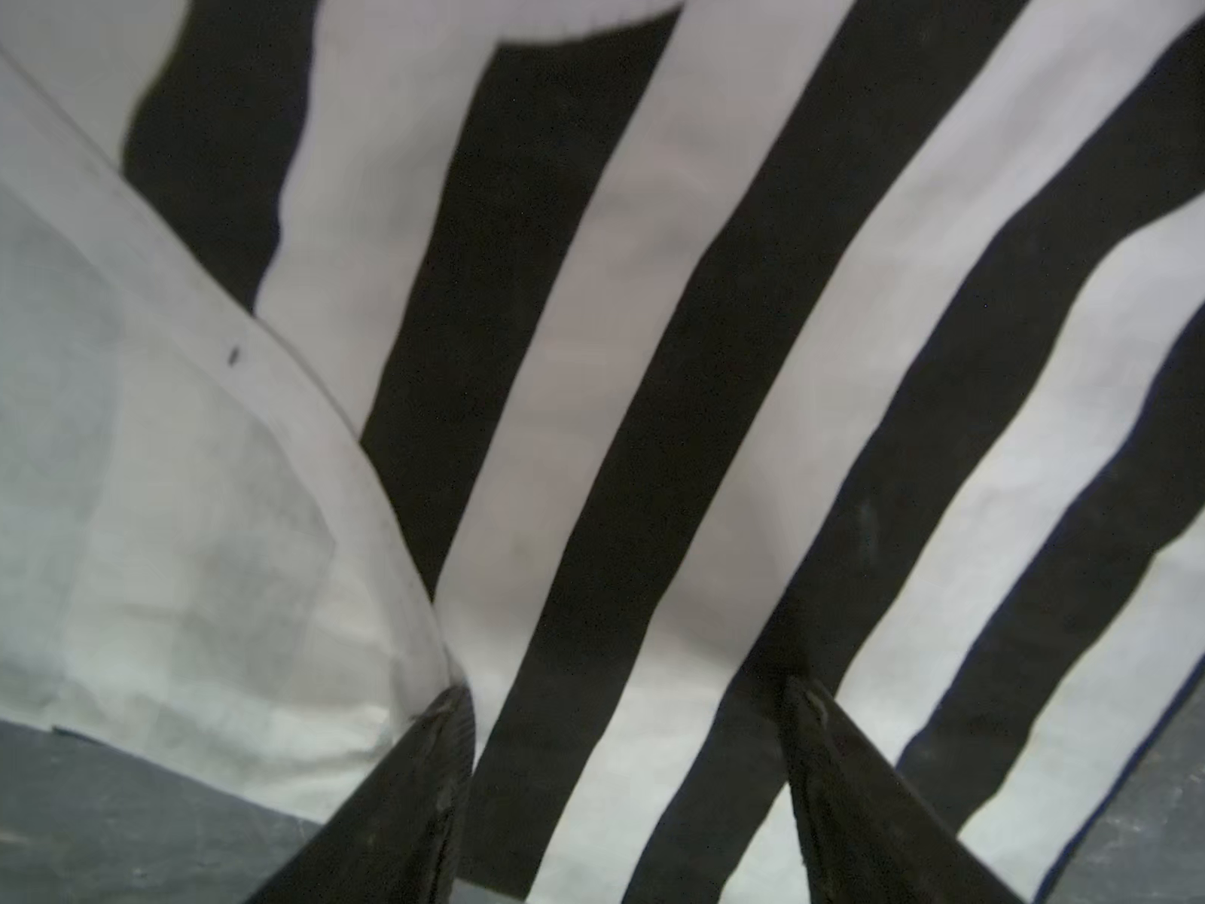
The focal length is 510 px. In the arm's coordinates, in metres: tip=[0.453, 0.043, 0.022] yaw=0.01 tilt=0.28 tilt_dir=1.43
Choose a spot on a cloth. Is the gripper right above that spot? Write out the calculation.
Cloth: at (818, 334)
Going straight down, the gripper lands at: (627, 702)
Error right in the picture: about 0.033 m
Error up in the picture: about 0.068 m
Picture right, in the arm's axes = (cos(yaw), sin(yaw)) = (cos(0.01), sin(0.01)) = (1.000, 0.010)
Picture up, in the arm's axes = (-sin(yaw), cos(yaw)) = (-0.010, 1.000)
Move = error right * picture right + error up * picture up = 0.033 * (1.000, 0.010) + 0.068 * (-0.010, 1.000) = (0.032, 0.068) m
Goal = tip + move = (0.453, 0.043) + (0.032, 0.068) = (0.485, 0.111) m
Length of the move = sqrt(0.032^2 + 0.068^2) = 0.075 m
Lined up (within 0.02 m)? 0.075 >= 0.02, so no
